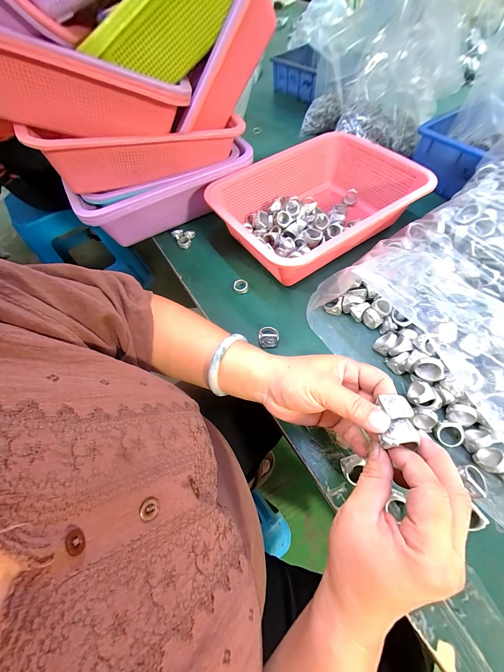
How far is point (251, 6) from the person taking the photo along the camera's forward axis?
13.50 inches

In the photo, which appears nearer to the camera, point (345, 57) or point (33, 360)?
point (33, 360)

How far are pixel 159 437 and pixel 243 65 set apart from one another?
515 millimetres

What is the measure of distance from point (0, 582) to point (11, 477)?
1.71 inches

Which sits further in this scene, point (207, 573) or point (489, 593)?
point (489, 593)

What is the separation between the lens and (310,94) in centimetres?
74.8

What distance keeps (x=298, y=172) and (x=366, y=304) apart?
30.2 centimetres

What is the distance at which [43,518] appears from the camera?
0.450 ft

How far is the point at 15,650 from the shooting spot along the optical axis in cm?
10.7

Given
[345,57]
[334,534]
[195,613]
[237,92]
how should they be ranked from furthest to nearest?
[345,57] > [237,92] > [334,534] > [195,613]

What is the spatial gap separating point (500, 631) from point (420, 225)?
431 millimetres

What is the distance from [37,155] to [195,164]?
64.7cm

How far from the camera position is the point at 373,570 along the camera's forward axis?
152 mm

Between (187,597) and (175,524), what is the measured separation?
0.124ft

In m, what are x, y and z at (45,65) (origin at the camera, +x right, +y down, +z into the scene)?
(-0.206, -0.270, 0.258)

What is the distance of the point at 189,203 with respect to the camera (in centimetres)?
44.6

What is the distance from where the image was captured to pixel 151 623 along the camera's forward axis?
5.54 inches

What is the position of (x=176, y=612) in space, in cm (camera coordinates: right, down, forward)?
(-4.4, 16.0, 14.9)

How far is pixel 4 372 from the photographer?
5.92 inches

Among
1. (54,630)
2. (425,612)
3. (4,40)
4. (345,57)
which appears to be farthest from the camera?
(345,57)

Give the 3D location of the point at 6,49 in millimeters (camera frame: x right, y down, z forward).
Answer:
(-229, -267, 241)

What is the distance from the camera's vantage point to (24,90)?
0.276 m

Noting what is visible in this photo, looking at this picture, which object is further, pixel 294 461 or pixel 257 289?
pixel 294 461
